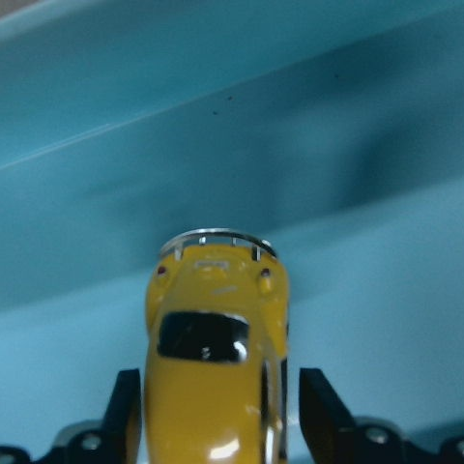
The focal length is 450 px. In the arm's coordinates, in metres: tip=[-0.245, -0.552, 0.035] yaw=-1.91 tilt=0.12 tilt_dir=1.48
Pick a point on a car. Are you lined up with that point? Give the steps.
Car: pixel (217, 300)
Where the gripper would land: (223, 359)
Gap right in the picture ≈ 0.001 m
Gap up in the picture ≈ 0.040 m
Picture right, in the arm's axes = (cos(yaw), sin(yaw)) = (cos(-1.91), sin(-1.91)) = (-0.333, -0.943)
Picture up, in the arm's axes = (-sin(yaw), cos(yaw)) = (0.943, -0.333)
Move = gap right × picture right + gap up × picture up = 0.001 × (-0.333, -0.943) + 0.040 × (0.943, -0.333) = (0.037, -0.014) m
Target = tip + move = (-0.245, -0.552) + (0.037, -0.014) = (-0.208, -0.566) m
Length of the move = √(0.037² + (-0.014)²) = 0.040 m
Lined up (within 0.02 m)? 0.040 ≥ 0.02, so no
